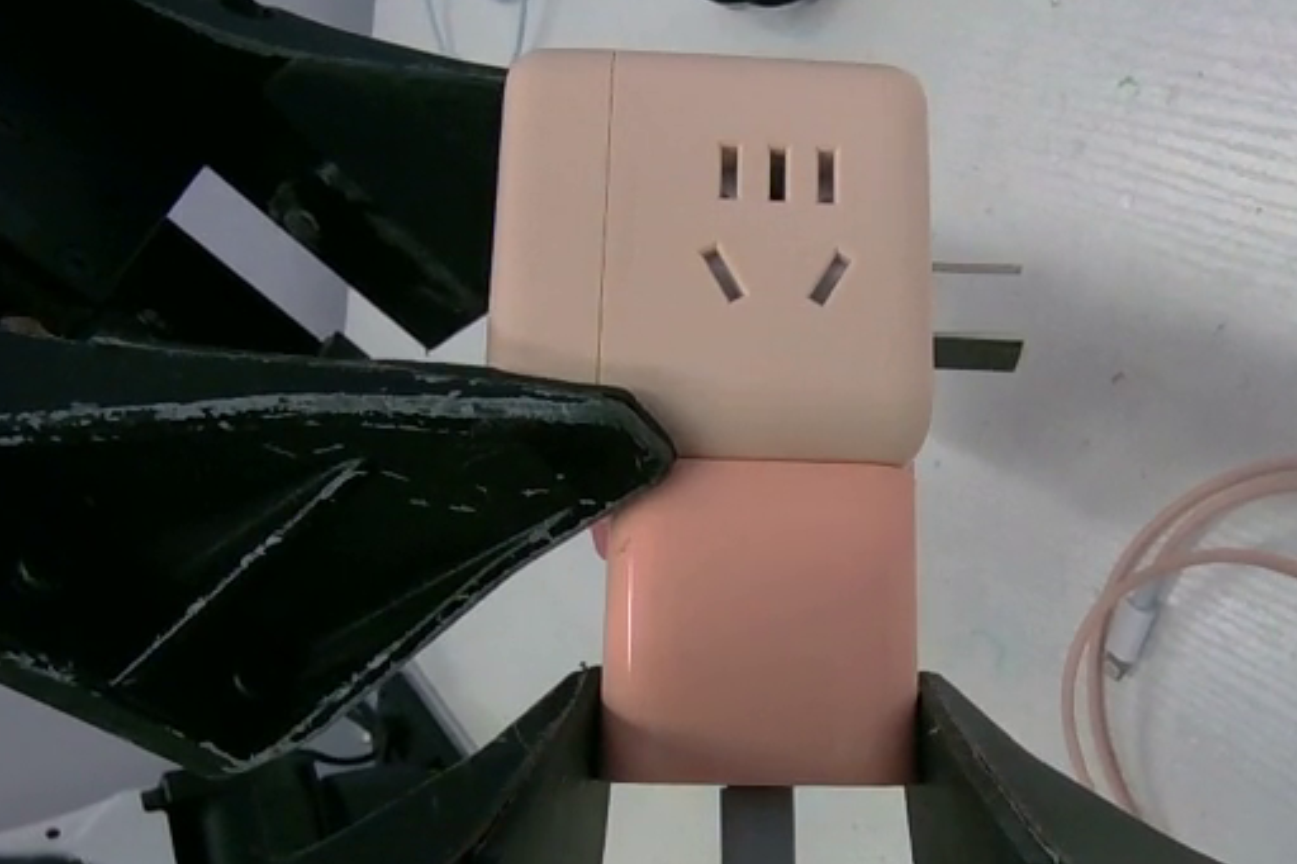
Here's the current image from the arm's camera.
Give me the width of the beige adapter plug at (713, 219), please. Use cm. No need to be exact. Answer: 6
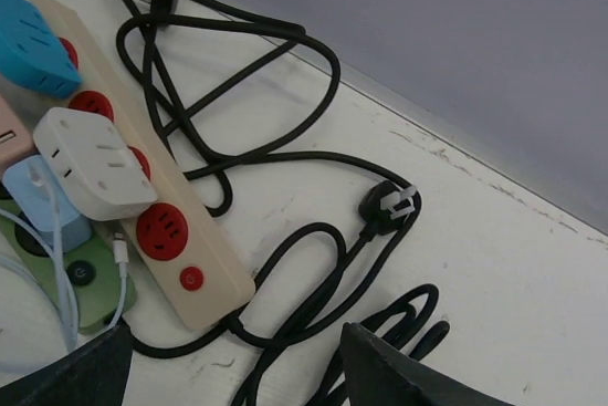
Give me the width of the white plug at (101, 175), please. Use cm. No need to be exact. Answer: 7
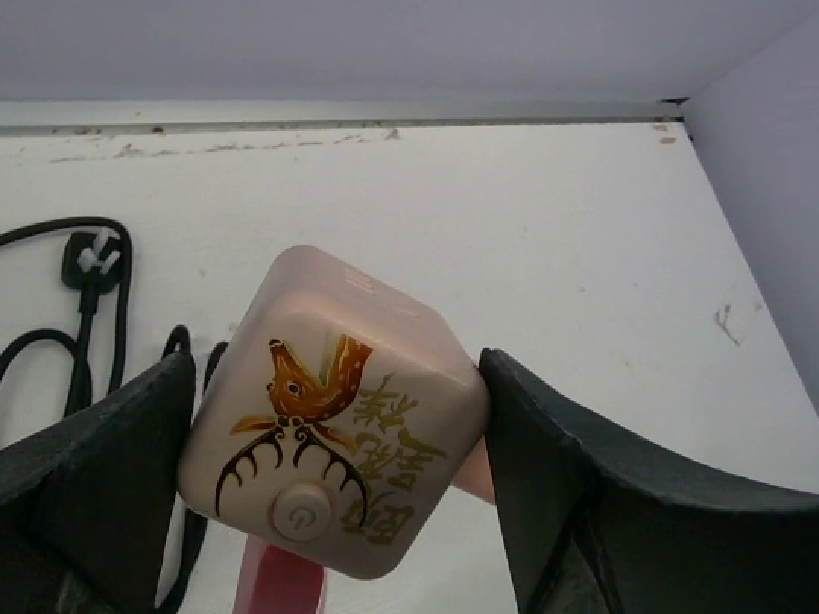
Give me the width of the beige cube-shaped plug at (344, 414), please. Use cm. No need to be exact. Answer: 6
